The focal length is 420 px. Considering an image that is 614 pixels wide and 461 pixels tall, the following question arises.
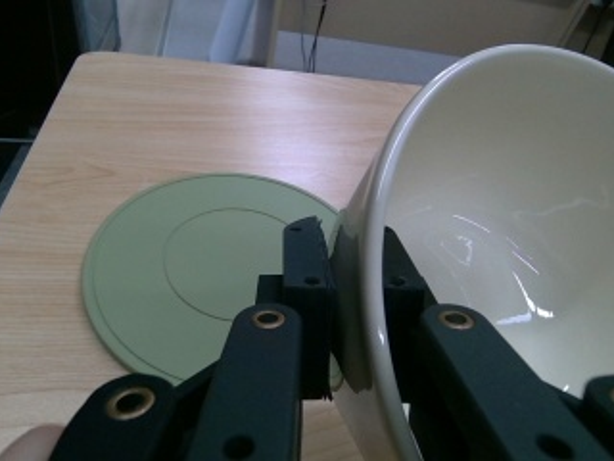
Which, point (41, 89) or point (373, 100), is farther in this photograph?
point (41, 89)

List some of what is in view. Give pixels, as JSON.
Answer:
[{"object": "bowl", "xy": [543, 250]}]

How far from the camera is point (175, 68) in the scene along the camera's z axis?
39.4 centimetres

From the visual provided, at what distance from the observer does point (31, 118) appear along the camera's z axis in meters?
1.261

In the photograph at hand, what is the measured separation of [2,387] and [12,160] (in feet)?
4.091

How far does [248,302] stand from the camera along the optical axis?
0.212 m

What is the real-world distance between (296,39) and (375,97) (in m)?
1.226

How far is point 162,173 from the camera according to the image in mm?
278

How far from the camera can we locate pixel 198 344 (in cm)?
18.8

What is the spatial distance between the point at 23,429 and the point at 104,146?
19.1 cm

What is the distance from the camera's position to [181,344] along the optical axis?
18.7cm

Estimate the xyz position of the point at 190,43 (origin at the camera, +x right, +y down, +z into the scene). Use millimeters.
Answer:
(-579, -934, 2062)

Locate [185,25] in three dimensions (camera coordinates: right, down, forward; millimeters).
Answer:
(-653, -1097, 2214)

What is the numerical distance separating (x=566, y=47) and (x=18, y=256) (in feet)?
6.591

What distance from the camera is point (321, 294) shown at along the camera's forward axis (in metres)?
0.077

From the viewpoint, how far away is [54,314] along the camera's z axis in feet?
0.621

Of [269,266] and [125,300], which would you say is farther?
[269,266]

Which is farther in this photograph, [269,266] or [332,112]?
[332,112]
